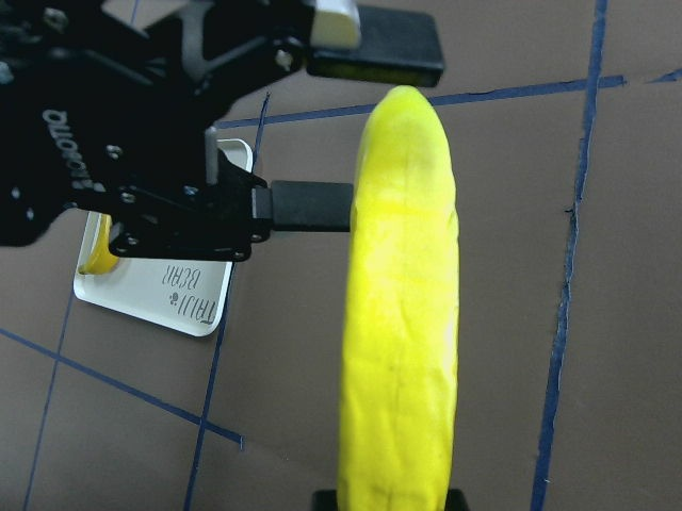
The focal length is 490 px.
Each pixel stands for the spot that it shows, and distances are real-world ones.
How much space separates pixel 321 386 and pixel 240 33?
0.436 metres

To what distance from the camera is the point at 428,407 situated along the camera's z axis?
0.402 ft

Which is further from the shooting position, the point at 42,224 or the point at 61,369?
the point at 61,369

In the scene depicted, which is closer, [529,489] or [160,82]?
[160,82]

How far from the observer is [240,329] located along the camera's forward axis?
0.612 meters

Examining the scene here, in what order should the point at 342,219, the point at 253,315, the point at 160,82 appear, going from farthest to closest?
the point at 253,315 → the point at 342,219 → the point at 160,82

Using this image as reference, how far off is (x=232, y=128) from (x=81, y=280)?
40.1 cm

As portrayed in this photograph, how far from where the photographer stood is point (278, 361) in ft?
1.855

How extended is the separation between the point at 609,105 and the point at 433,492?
0.394 m

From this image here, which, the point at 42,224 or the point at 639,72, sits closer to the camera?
the point at 42,224

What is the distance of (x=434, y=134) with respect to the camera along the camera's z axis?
0.145m

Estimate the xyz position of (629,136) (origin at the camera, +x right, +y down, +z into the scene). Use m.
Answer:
(0.230, -0.094, 0.395)

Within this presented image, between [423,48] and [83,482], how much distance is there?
835 mm

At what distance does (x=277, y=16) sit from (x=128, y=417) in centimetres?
71.0

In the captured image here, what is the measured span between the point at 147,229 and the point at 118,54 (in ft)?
0.275

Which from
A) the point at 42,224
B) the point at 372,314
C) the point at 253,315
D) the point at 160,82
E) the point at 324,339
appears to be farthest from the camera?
the point at 253,315

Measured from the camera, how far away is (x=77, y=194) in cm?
17.9

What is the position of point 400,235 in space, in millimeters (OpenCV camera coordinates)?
(16, -5, 134)

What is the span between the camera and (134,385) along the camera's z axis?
2.344 feet

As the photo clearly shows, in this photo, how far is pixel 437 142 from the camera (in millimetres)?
144

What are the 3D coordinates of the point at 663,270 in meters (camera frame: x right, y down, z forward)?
(0.239, 0.013, 0.365)

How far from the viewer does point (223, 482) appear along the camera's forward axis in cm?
58.2

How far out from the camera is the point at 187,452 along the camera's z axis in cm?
62.6
